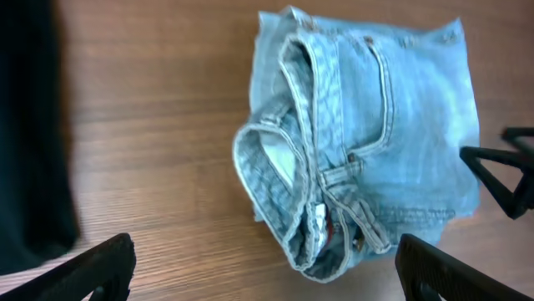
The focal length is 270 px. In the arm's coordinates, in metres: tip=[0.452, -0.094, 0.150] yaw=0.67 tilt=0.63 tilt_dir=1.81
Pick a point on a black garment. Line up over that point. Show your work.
Black garment: at (37, 221)
Going straight down, the gripper lands at: (214, 206)
Error right in the picture ~ -0.125 m
Error up in the picture ~ -0.006 m
Picture right, in the arm's axes = (cos(yaw), sin(yaw)) = (cos(0.67), sin(0.67)) = (0.784, 0.621)
Picture up, in the arm's axes = (-sin(yaw), cos(yaw)) = (-0.621, 0.784)
Move = error right * picture right + error up * picture up = -0.125 * (0.784, 0.621) + (-0.006) * (-0.621, 0.784) = (-0.094, -0.082) m
Goal = tip + move = (0.452, -0.094) + (-0.094, -0.082) = (0.358, -0.176) m
Length of the move = sqrt((-0.094)**2 + (-0.082)**2) = 0.125 m
Already lined up (within 0.02 m)? 0.125 >= 0.02, so no
